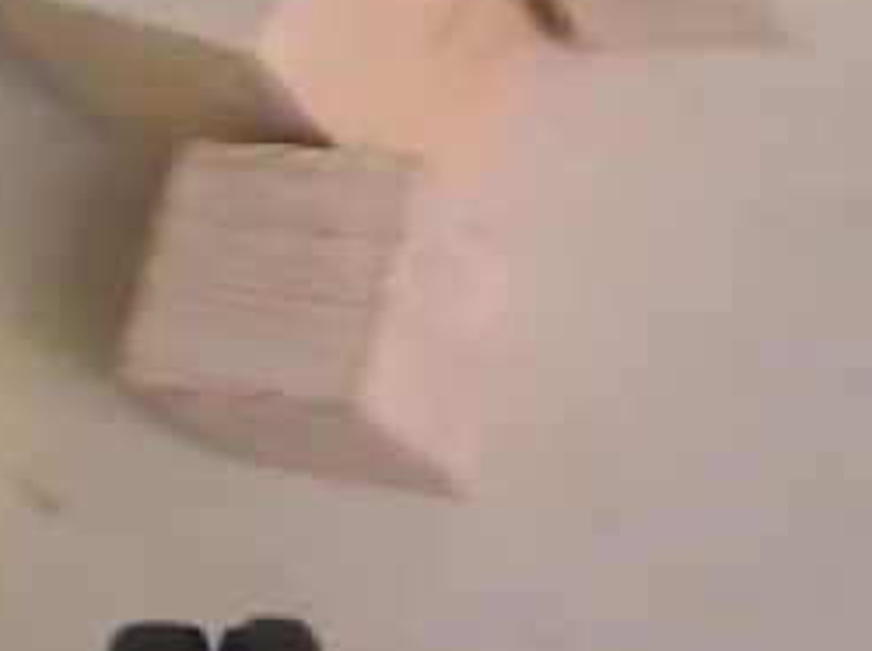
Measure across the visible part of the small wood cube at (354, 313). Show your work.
Actual size ≈ 6.5 cm
Endpoints: (143, 282), (486, 333)
Size in the image = sqrt((486 - 143)^2 + (333 - 282)^2) = 347 px
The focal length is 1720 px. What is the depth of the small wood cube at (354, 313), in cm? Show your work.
Distance = focal length * actual size / size in the image = 1720 * 6.5 / 347 = 32.2 cm
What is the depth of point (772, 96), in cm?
32.8
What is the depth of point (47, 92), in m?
0.42
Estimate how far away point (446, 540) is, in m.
0.32
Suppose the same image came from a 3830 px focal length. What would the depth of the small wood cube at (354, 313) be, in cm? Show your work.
Distance = focal length * actual size / size in the image = 3830 * 6.5 / 347 = 71.7 cm
